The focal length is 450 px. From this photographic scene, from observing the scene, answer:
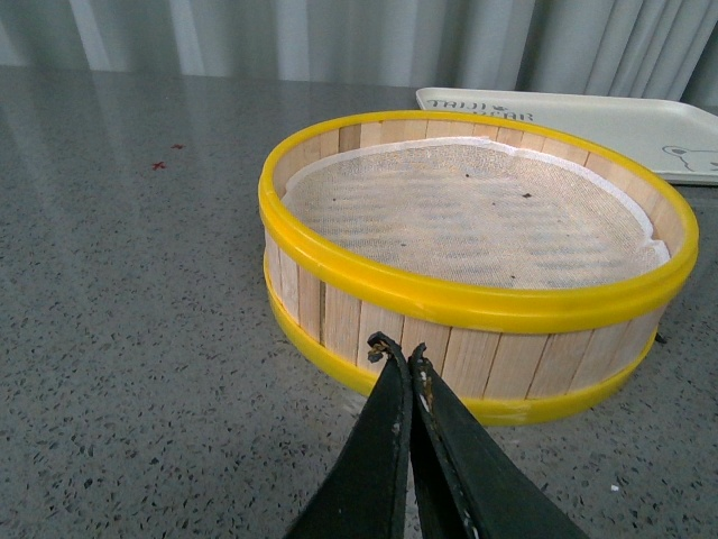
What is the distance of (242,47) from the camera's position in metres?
0.674

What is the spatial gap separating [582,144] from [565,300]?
182 mm

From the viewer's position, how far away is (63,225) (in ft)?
0.996

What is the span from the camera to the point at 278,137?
466 millimetres

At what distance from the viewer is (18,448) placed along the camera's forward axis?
168mm

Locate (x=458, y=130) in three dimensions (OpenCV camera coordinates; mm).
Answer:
(74, -107, 329)

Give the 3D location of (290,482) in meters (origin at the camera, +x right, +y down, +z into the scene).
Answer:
(-0.025, 0.075, 0.162)

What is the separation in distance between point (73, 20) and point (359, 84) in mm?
427

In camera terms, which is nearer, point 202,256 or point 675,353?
point 675,353

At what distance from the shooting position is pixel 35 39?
65.9cm

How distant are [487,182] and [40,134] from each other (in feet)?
1.435

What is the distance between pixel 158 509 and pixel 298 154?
7.75 inches

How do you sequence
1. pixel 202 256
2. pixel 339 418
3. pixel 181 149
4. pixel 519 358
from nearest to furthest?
pixel 519 358
pixel 339 418
pixel 202 256
pixel 181 149

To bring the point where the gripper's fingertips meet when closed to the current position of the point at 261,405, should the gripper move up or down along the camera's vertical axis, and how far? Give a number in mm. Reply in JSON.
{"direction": "down", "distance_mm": 33}

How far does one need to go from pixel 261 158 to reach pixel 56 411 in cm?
28.7

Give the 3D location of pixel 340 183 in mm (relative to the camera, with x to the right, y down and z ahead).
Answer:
(-12, -63, 304)

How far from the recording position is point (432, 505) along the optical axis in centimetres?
7.6

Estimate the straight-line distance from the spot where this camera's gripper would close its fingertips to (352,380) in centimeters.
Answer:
9.6

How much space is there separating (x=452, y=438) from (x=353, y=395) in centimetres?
12.8

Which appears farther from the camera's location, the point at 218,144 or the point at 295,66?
the point at 295,66

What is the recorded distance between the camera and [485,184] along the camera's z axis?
317mm

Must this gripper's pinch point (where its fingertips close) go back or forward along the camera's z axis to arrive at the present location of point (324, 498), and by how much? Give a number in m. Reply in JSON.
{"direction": "back", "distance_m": 0.041}

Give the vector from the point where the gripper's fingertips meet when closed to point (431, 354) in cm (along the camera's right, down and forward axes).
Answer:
(1.9, 0.8, 6.7)

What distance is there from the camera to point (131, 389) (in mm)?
193

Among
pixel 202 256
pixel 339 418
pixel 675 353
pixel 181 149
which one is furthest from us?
pixel 181 149

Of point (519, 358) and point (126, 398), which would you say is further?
point (126, 398)

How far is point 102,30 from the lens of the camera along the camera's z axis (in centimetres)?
64.1
